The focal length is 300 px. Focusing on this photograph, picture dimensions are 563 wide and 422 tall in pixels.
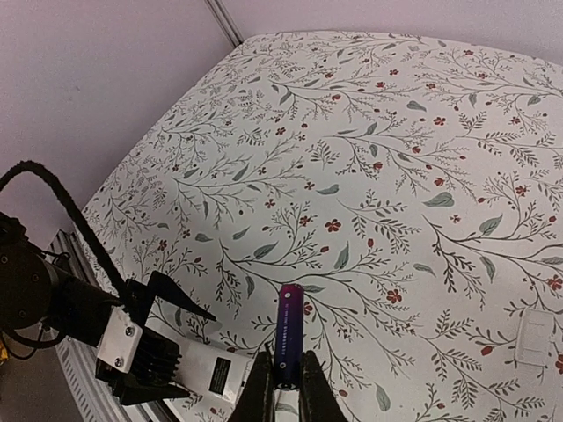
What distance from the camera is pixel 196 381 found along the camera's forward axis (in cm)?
26.6

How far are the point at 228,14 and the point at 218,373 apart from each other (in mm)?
878

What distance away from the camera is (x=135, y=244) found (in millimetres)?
452

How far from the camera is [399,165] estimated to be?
13.14 inches

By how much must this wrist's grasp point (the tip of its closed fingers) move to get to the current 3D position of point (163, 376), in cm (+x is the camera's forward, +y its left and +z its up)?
(8.6, 8.6, -6.7)

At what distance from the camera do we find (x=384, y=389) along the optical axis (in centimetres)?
21.4

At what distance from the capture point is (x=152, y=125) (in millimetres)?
738

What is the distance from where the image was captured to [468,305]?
22.3cm

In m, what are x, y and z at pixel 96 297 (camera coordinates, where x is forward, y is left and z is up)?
(0.227, 0.168, -0.080)

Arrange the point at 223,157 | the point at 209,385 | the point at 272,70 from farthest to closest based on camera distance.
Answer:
the point at 272,70, the point at 223,157, the point at 209,385

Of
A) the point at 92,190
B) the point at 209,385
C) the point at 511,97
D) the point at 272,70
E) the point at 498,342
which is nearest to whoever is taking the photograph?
the point at 498,342

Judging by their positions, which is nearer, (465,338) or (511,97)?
(465,338)

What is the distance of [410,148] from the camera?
34.1cm

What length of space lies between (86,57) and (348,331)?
0.755 metres

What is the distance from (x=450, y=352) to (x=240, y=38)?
2.999 feet

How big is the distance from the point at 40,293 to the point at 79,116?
606mm

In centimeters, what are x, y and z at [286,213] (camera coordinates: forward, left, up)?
(36.3, -0.4, -0.5)

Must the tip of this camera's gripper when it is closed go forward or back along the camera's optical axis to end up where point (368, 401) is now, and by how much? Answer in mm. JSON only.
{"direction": "forward", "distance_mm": 121}

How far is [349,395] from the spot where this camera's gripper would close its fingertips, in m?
0.180

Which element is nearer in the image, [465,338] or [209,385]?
[465,338]

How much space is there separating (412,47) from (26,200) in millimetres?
896

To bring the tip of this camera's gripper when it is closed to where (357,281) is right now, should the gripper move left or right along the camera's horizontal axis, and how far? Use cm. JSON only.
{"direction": "right", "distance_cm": 7.1}

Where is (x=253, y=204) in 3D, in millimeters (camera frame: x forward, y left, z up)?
(392, 38, 6)

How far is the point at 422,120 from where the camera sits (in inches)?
14.01

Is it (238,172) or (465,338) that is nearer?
(465,338)

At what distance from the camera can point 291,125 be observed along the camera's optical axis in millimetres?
454

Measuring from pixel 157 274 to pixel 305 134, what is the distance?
0.928 feet
